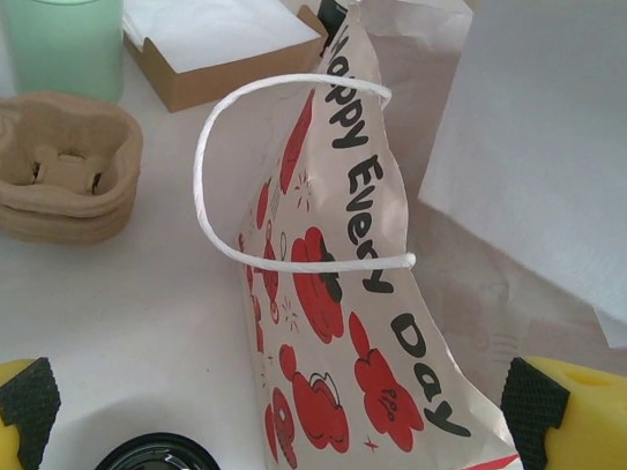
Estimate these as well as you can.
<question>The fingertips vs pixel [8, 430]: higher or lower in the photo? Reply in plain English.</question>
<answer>In the photo, the fingertips appear higher than pixel [8, 430].</answer>
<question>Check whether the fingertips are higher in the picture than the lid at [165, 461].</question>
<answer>Yep.</answer>
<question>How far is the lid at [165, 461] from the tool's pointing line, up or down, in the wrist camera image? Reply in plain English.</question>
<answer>7.6 in down in the tool frame.</answer>
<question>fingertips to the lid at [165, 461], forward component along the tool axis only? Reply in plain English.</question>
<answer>4.7 in in the pointing direction.</answer>
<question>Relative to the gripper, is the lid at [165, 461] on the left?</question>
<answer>Yep.</answer>
